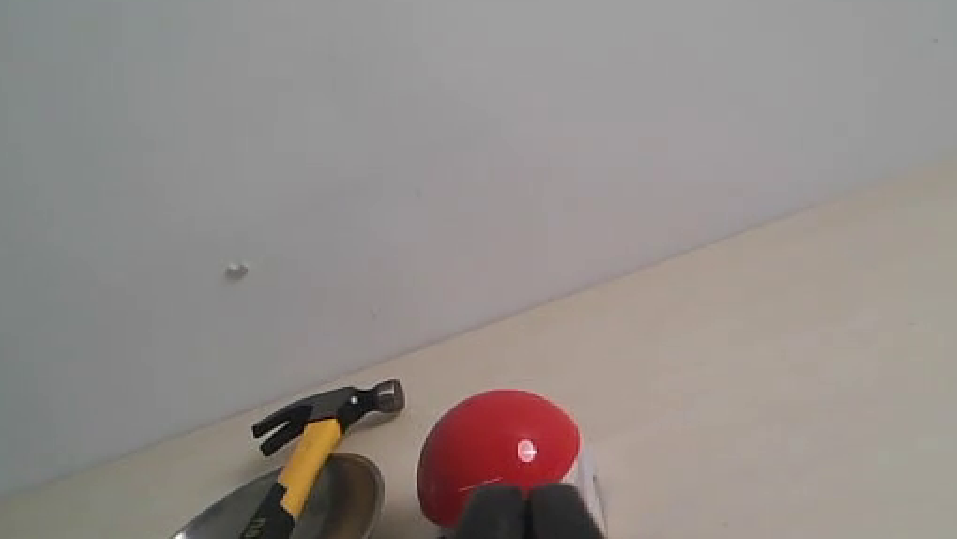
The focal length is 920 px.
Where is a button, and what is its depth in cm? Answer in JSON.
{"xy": [496, 442], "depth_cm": 46.1}
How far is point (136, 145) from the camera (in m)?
0.748
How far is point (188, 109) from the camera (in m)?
0.723
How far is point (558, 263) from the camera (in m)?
0.729
